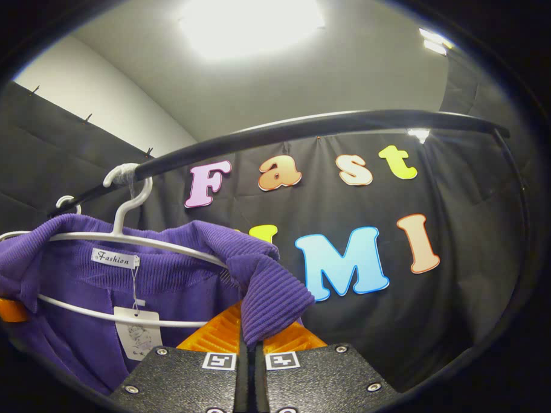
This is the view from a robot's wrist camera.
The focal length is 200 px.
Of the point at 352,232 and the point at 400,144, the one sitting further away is the point at 400,144.
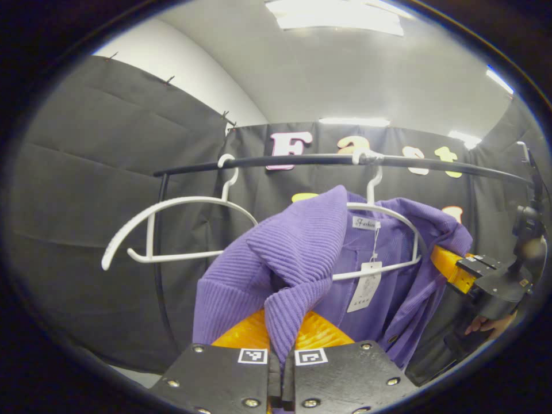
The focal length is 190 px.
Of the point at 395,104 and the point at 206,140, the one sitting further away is the point at 395,104.
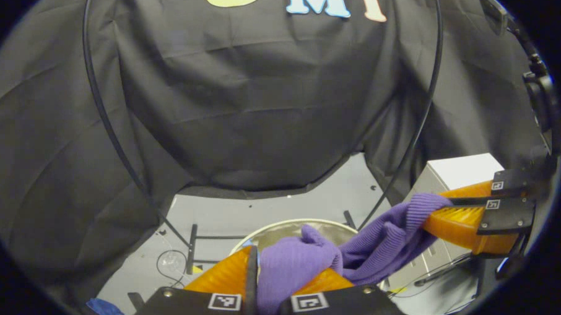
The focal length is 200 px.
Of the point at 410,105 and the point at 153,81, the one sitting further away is the point at 410,105.
